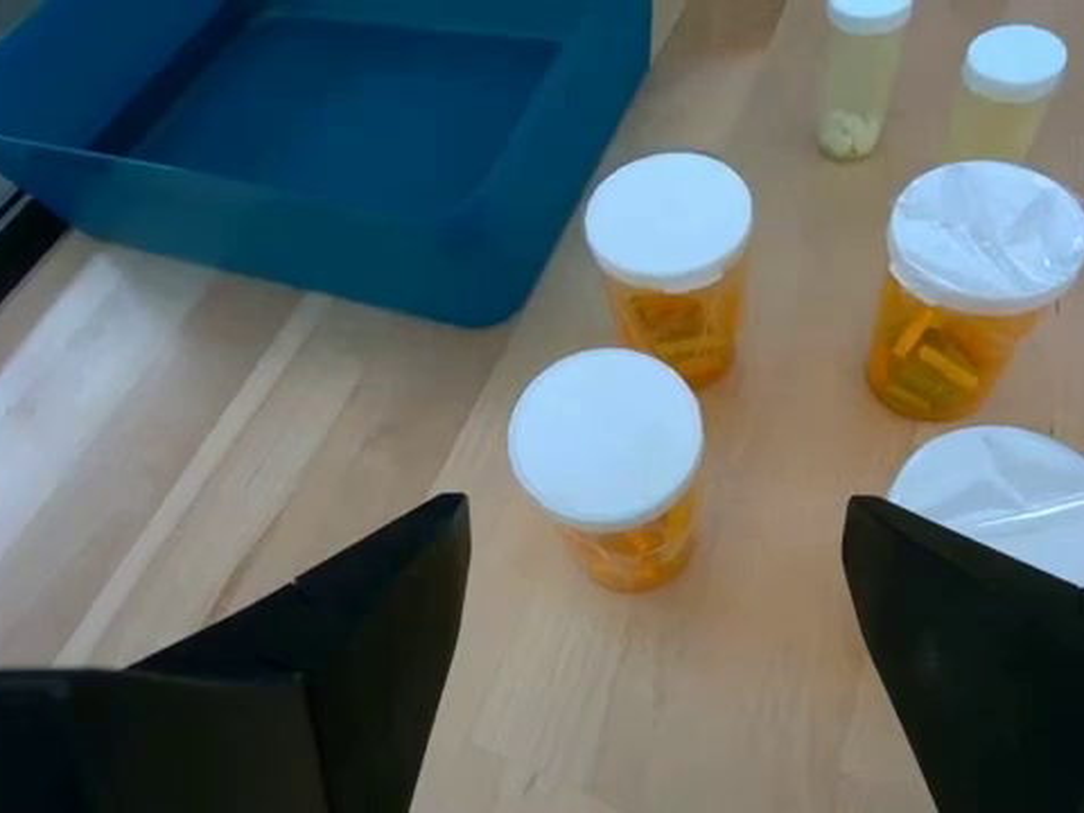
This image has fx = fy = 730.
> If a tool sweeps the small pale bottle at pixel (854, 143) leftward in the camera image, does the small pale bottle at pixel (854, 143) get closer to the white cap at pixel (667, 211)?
yes
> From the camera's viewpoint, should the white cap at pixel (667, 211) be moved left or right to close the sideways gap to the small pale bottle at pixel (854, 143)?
right
